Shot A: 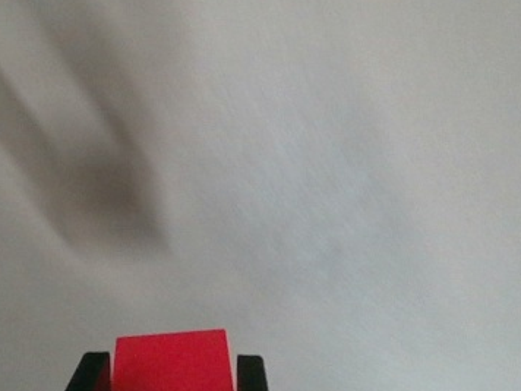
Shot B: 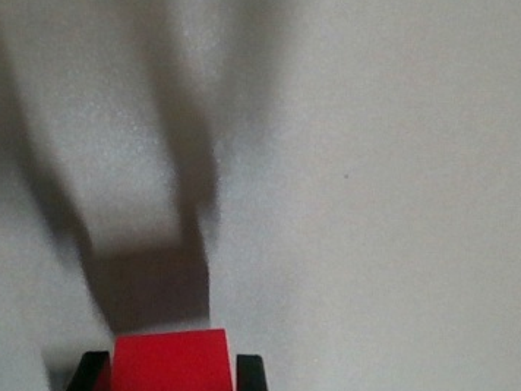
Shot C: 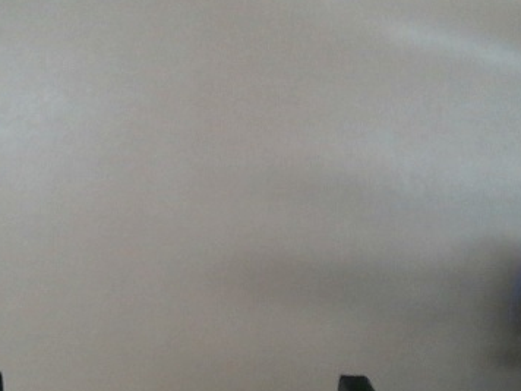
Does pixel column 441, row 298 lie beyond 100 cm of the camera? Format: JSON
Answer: {"estimate": false}
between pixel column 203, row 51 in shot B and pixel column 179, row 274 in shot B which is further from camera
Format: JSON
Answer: {"estimate": "pixel column 179, row 274 in shot B"}
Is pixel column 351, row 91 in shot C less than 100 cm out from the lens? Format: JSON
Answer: {"estimate": true}
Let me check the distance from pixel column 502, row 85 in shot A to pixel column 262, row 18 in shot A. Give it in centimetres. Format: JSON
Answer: {"estimate_cm": 9.6}
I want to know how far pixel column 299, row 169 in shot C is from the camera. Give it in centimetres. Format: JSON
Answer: {"estimate_cm": 55.3}
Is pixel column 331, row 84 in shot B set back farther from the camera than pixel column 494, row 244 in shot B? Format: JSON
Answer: {"estimate": false}
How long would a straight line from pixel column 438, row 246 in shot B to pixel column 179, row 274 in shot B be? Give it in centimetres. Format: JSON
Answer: {"estimate_cm": 9.1}
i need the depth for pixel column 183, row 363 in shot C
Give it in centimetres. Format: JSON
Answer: {"estimate_cm": 55.2}
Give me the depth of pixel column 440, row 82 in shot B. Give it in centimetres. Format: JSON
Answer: {"estimate_cm": 16.5}
